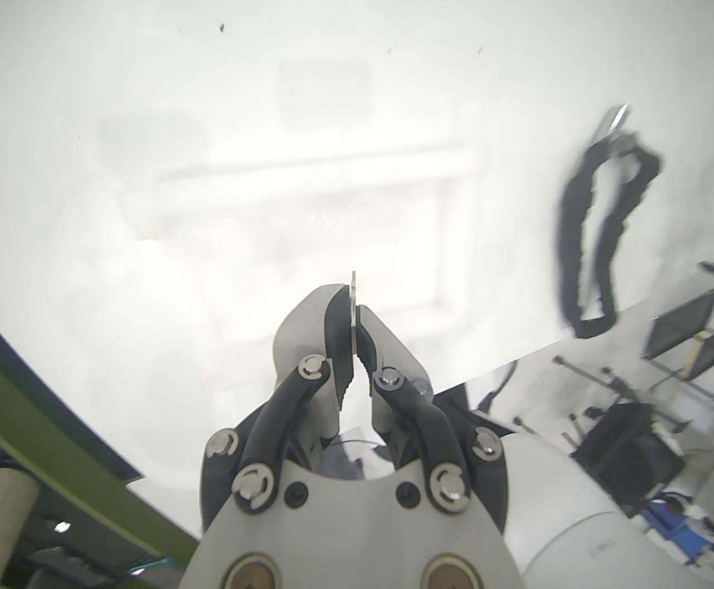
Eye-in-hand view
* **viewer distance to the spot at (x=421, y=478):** 2.4 in.
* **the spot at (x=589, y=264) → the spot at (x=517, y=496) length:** 14.4 in.
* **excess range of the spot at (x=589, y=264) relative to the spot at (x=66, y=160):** 6.7 in.
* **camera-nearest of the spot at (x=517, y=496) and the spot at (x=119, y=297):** The spot at (x=119, y=297).
